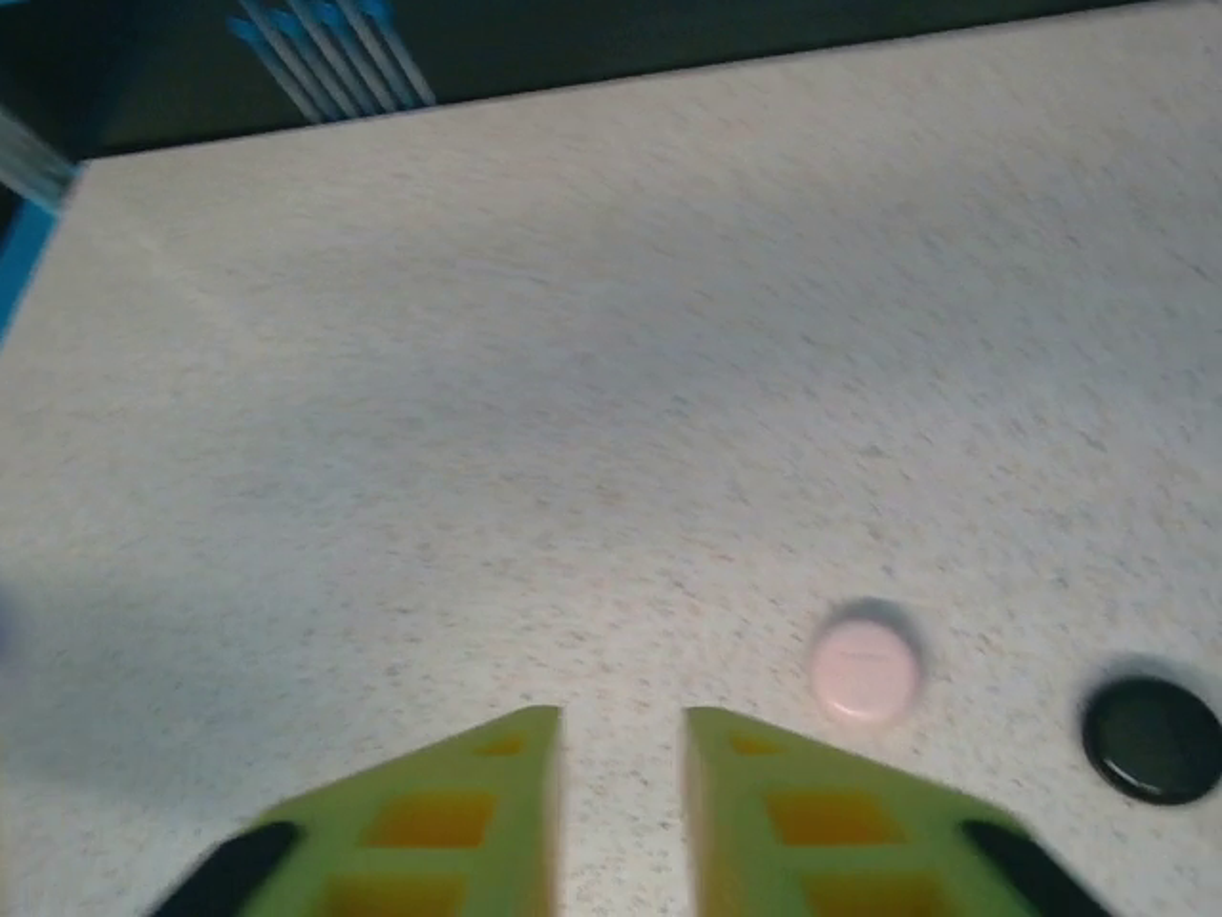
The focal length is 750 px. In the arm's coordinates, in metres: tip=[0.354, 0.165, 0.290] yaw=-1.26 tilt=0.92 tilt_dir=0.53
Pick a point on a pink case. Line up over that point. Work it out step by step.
Pink case: at (865, 669)
Where the gripper would land: (794, 788)
Gap right in the image ≈ 0.037 m
Gap up in the image ≈ 0.049 m
Image right, in the arm's axes = (cos(yaw), sin(yaw)) = (cos(-1.26), sin(-1.26)) = (0.306, -0.952)
Image up, in the arm's axes = (-sin(yaw), cos(yaw)) = (0.952, 0.306)
Move = gap right × image right + gap up × image up = 0.037 × (0.306, -0.952) + 0.049 × (0.952, 0.306) = (0.058, -0.020) m
New position = tip + move = (0.354, 0.165) + (0.058, -0.020) = (0.412, 0.145) m
Length of the move = √(0.058² + (-0.020)²) = 0.061 m
Lined up to begin with (within 0.02 m)? 0.061 ≥ 0.02, so no
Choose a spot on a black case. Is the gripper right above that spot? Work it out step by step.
Black case: at (1152, 740)
Where the gripper would land: (794, 788)
Gap right in the image ≈ 0.139 m
Gap up in the image ≈ 0.015 m
Image right, in the arm's axes = (cos(yaw), sin(yaw)) = (cos(-1.26), sin(-1.26)) = (0.306, -0.952)
Image up, in the arm's axes = (-sin(yaw), cos(yaw)) = (0.952, 0.306)
Move = gap right × image right + gap up × image up = 0.139 × (0.306, -0.952) + 0.015 × (0.952, 0.306) = (0.057, -0.128) m
New position = tip + move = (0.354, 0.165) + (0.057, -0.128) = (0.411, 0.037) m
Length of the move = √(0.057² + (-0.128)²) = 0.140 m
Lined up (within 0.02 m)? 0.140 ≥ 0.02, so no
